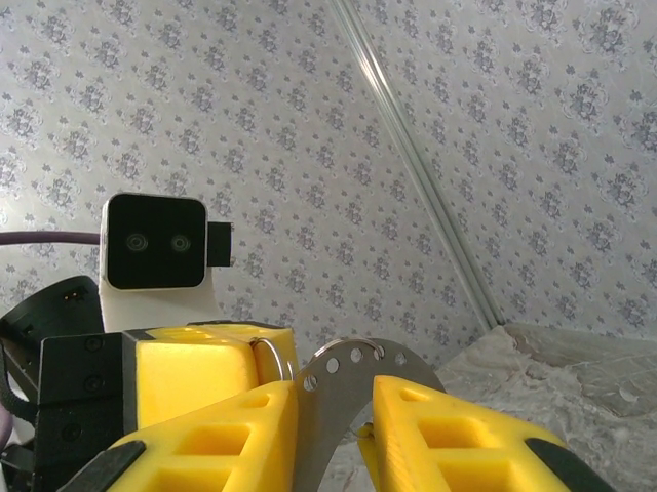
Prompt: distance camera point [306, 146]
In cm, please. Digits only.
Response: 81.6

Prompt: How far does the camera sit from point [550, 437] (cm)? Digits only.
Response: 6.5

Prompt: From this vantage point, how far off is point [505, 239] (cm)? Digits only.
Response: 77.4

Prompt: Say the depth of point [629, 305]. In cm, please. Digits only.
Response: 60.7

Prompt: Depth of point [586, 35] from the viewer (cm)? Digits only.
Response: 49.3

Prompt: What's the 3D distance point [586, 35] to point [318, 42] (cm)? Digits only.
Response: 51.6

